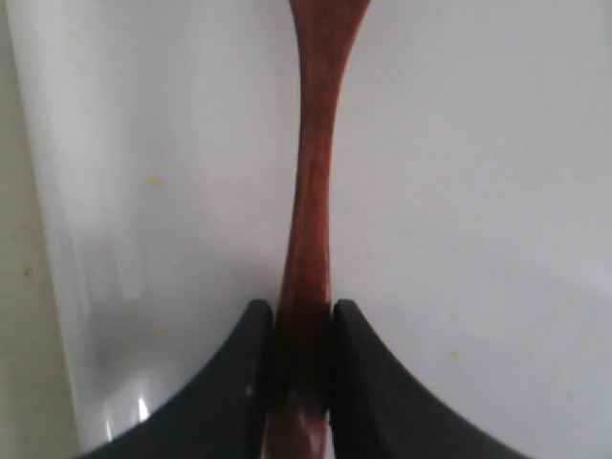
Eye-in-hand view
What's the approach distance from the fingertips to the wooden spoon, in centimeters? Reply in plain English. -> Roughly 1.9 centimetres ahead of the tips.
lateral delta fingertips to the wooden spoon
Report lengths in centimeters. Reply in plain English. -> Something like 0.6 centimetres right.
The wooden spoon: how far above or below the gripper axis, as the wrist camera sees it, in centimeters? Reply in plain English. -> Nudge it 7.4 centimetres up.
